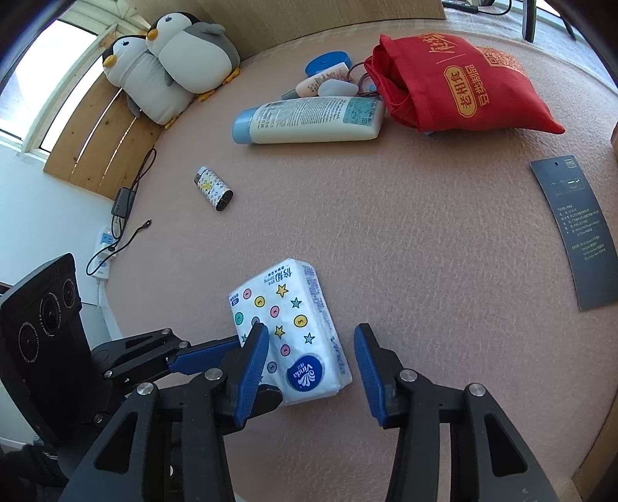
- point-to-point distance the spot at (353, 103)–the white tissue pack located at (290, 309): 14.4 cm
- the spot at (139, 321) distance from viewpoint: 27.6 cm
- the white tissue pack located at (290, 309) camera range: 12.0 cm
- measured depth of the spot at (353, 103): 13.6 cm
